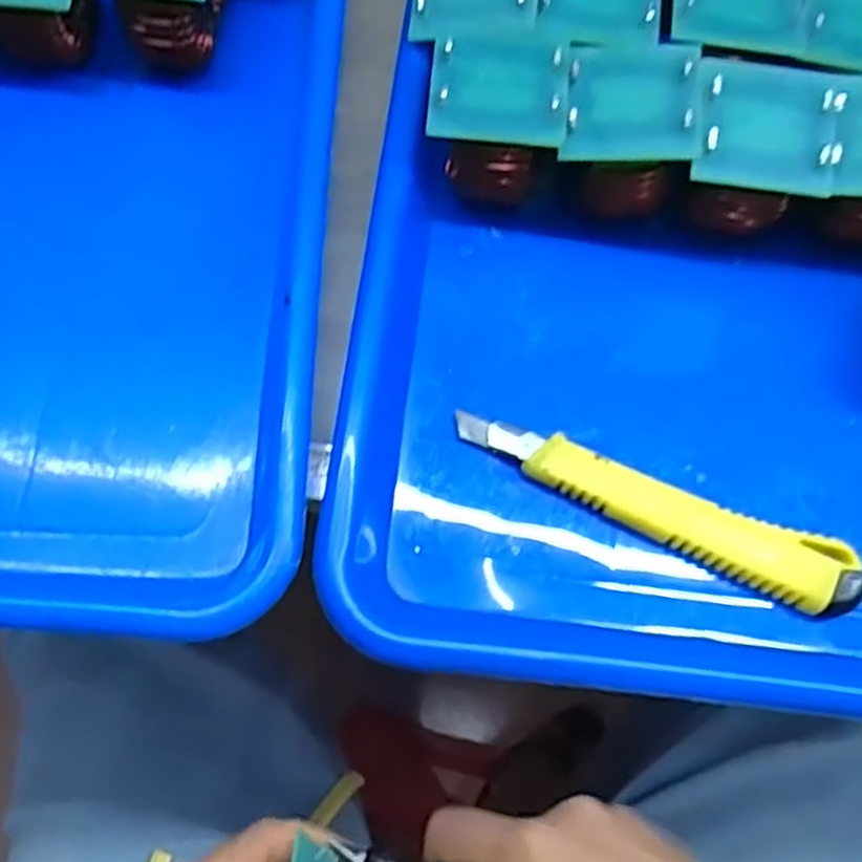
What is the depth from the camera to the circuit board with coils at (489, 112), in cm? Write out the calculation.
Opposite edges: (494, 36), (494, 206)
Physical span across the line of sight ≈ 6.2 cm
Span in the image = 206 − 36 = 170 px
Focal length ≈ 810 px
Distance = focal length × physical span / span in the image = 810 × 6.2 / 170 = 29.5 cm
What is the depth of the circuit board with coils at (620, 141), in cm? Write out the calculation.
Opposite edges: (628, 49), (628, 218)
Physical span across the line of sight ≈ 6.1 cm
Span in the image = 218 − 49 = 169 px
Distance = focal length × physical span / span in the image = 810 × 6.1 / 169 = 29.2 cm
